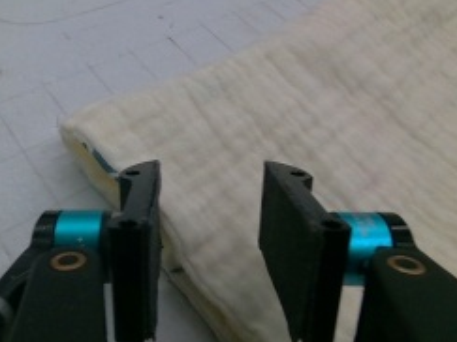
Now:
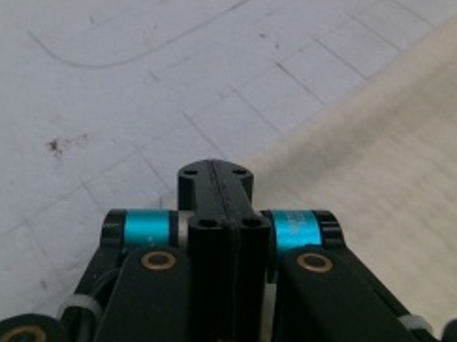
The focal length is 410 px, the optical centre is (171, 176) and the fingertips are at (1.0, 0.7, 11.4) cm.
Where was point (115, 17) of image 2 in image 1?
out of view
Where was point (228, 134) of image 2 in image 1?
[120, 81]
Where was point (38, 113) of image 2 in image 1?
out of view
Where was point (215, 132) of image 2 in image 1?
[110, 78]
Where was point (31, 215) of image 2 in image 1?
out of view
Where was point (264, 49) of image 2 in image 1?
[160, 26]
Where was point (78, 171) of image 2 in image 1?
out of view
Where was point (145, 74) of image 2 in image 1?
[59, 33]
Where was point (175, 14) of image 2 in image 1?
out of view
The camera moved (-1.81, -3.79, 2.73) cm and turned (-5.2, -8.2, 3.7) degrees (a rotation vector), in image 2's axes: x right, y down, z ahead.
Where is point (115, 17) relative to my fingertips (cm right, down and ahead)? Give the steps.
In image 1: out of view, so can't triangulate
Depth ~ 16.0 cm
Right of the camera = (x - centre x) * depth / focal length = (115 - 171) * 16.0 / 410 = -2.2 cm
Down from the camera = (y - centre y) * depth / focal length = (17 - 176) * 16.0 / 410 = -6.2 cm
Offset = (right, down, depth) - fingertips = (-2.2, -6.2, 16.0) - (1.0, 0.7, 11.4) = (-3.2, -6.9, 4.6) cm
Between the fingers? no
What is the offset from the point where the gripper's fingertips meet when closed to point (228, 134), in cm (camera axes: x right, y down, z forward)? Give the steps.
In image 1: (120, 81)
Lens distortion: small
With the camera's turn undone = (120, 81) rotated by (5.2, 8.2, -3.7) degrees = (171, 44)
Parallax in y = 44 - 134 = -90 px
Pixels from centre = 44 - 176 = -132 px
Depth = (focal length * move down - pixels from centre * move ahead) / parallax = (410 * (-3.79) - (-132) * 2.73) / (-90) = (-1553.9 - (-360.36)) / (-90) = -1193.54 / (-90) = 13.3 cm
Right of the camera = (x - centre x) * depth / focal length = (228 - 171) * 13.3 / 410 = 1.8 cm
Down from the camera = (y - centre y) * depth / focal length = (134 - 176) * 13.3 / 410 = -1.4 cm
Offset = (right, down, depth) - fingertips = (1.8, -1.4, 13.3) - (1.0, 0.7, 11.4) = (0.8, -2.1, 1.9) cm
Between the fingers? no
